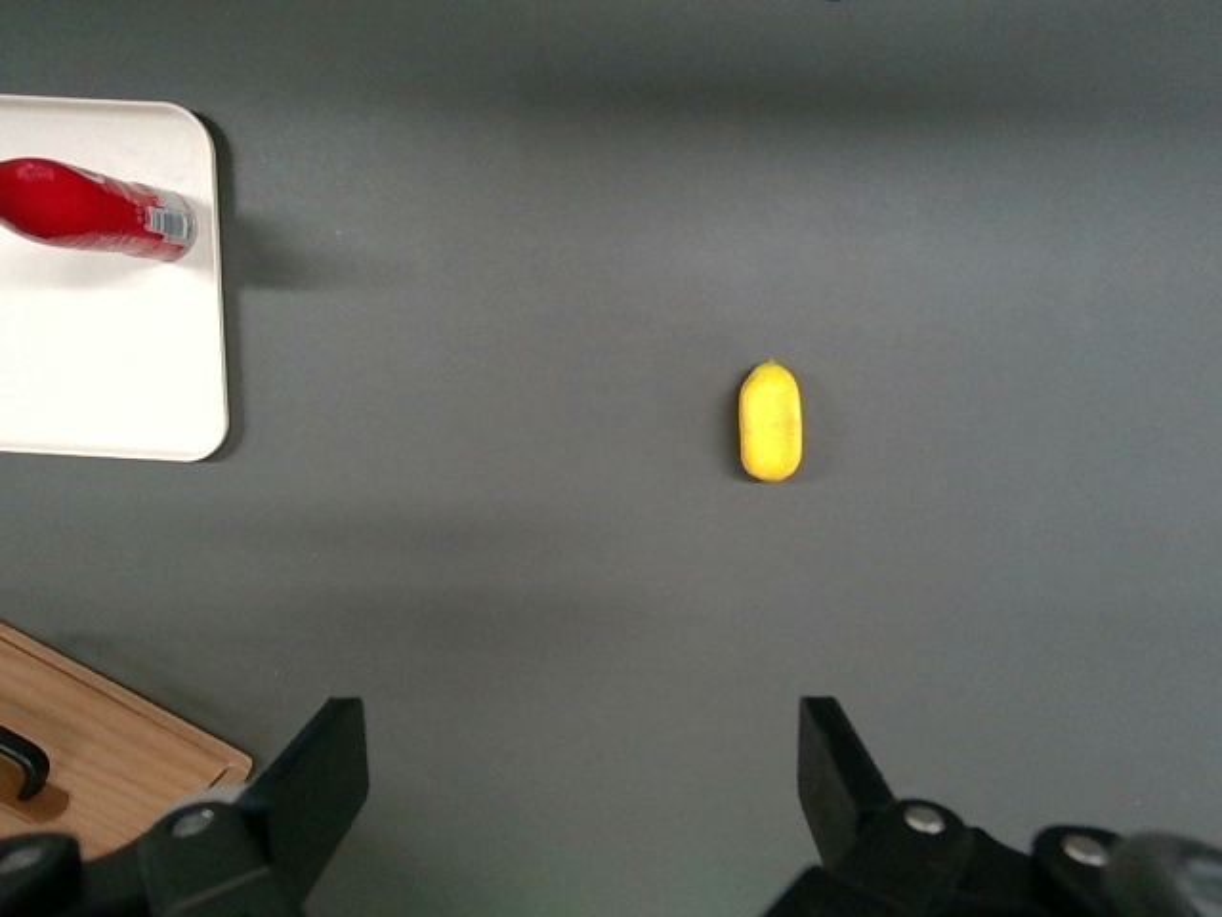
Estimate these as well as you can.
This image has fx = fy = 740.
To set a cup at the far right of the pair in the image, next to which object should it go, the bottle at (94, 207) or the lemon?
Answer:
the lemon
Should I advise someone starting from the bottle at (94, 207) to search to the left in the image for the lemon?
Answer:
no
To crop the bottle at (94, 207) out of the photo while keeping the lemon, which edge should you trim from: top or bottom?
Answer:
top
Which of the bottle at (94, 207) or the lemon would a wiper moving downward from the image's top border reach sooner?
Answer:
the bottle
